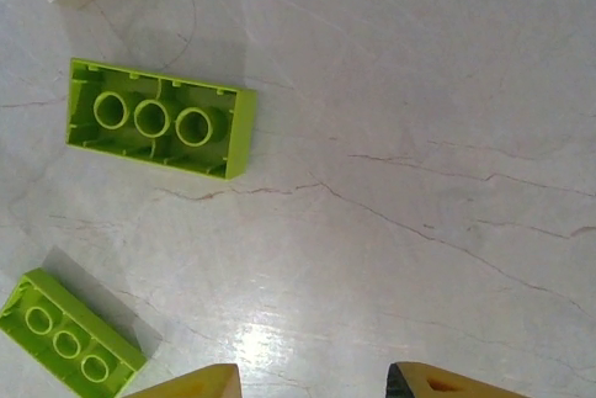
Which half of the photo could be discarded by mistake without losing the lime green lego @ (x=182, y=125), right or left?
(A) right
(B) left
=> A
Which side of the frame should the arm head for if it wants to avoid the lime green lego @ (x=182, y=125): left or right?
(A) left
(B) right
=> B
